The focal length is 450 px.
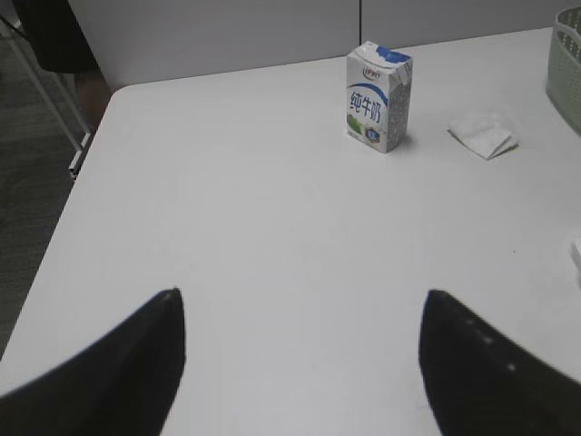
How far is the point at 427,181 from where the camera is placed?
0.47 meters

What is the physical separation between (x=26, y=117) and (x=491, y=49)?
1.87m

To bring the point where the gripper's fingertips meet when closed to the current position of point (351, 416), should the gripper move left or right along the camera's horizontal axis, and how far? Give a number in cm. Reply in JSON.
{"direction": "right", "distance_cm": 4.1}

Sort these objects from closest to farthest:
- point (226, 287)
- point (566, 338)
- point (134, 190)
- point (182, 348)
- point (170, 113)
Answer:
point (182, 348), point (566, 338), point (226, 287), point (134, 190), point (170, 113)

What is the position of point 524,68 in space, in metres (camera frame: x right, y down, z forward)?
(0.310, -0.178, 0.598)

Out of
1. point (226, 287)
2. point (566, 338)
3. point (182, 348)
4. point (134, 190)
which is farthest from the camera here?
point (134, 190)

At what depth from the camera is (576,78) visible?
47.2 cm

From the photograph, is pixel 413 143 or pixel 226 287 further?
pixel 413 143

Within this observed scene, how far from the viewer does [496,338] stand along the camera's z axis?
9.2 cm

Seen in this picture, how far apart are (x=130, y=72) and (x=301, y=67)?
251 mm

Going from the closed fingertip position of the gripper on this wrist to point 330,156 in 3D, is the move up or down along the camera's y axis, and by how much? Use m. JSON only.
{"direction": "up", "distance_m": 0.086}

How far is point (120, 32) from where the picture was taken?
613mm

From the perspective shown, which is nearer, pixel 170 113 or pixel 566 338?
pixel 566 338

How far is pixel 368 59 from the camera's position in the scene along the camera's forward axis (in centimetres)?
46.1

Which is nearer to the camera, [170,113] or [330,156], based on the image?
[330,156]

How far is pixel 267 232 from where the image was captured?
1.465ft

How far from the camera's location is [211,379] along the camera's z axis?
1.144ft

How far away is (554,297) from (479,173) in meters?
0.15

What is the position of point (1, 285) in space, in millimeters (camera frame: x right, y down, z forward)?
(-818, 233, 1275)

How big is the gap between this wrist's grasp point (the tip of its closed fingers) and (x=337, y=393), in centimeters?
23.9

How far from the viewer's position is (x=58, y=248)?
1.513 feet

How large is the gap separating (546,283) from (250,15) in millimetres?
483

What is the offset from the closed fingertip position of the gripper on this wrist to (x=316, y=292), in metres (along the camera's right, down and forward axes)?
(0.020, 0.047, 0.272)

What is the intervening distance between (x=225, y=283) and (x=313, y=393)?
0.13m

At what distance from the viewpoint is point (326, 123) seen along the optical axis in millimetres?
562

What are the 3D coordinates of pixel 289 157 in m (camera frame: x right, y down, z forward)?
(-0.002, -0.054, 0.523)

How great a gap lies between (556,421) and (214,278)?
0.37 meters
